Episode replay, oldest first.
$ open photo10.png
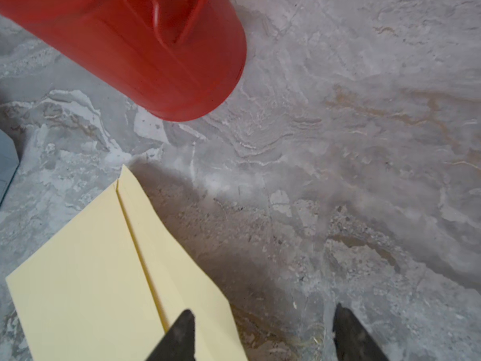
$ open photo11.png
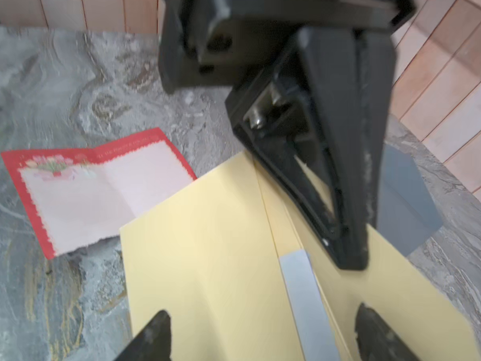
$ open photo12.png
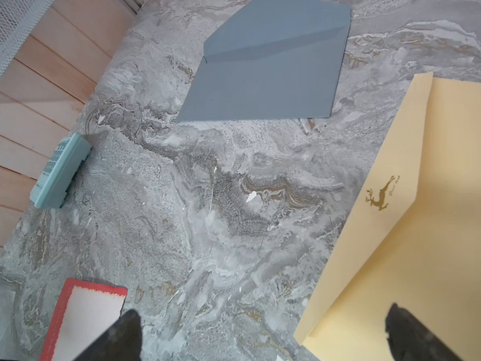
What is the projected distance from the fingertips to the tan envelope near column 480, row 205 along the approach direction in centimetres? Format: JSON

{"answer_cm": 8.7}

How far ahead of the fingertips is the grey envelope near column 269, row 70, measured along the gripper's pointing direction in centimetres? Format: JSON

{"answer_cm": 28.5}

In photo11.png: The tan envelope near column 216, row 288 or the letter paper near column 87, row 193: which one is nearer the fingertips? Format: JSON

{"answer": "tan envelope"}

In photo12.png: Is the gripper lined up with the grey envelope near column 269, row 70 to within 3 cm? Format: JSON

{"answer": false}

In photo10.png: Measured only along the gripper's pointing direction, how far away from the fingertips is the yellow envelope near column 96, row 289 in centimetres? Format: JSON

{"answer_cm": 6.8}

